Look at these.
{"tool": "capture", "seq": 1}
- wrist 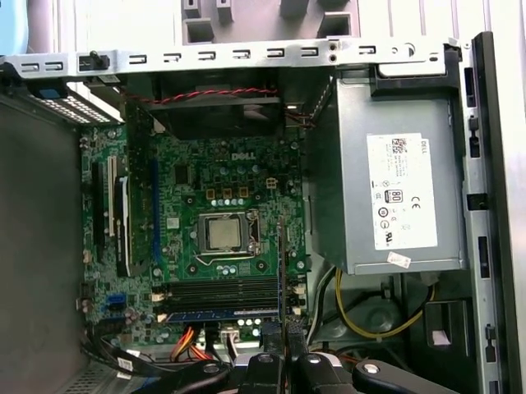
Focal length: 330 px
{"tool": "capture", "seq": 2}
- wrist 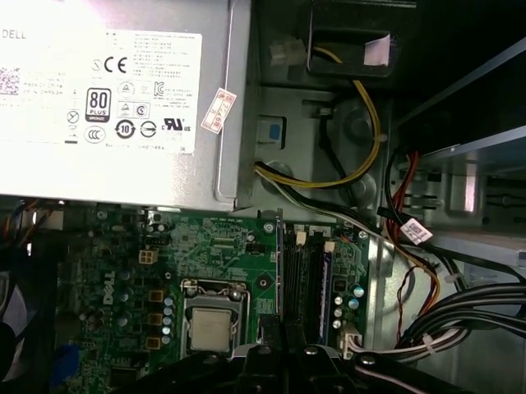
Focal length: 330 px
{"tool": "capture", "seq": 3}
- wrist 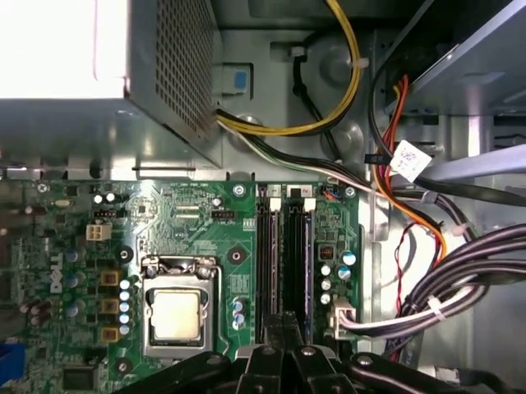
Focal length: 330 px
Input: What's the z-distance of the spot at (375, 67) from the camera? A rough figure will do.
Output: 0.22 m
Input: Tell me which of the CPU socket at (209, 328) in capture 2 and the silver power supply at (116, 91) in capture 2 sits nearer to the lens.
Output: the silver power supply
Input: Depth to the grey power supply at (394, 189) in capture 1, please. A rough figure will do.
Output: 0.22 m
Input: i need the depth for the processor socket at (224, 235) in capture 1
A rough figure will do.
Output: 0.35 m
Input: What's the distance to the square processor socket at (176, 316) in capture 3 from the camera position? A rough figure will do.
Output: 0.21 m
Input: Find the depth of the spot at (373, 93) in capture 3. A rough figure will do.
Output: 0.15 m
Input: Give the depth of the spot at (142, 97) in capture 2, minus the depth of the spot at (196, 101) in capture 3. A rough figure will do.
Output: -0.03 m
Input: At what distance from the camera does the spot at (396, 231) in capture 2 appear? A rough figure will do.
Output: 0.22 m
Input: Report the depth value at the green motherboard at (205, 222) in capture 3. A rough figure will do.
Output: 0.21 m
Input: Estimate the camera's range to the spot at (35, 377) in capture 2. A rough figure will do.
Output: 0.19 m
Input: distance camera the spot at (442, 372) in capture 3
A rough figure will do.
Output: 0.17 m
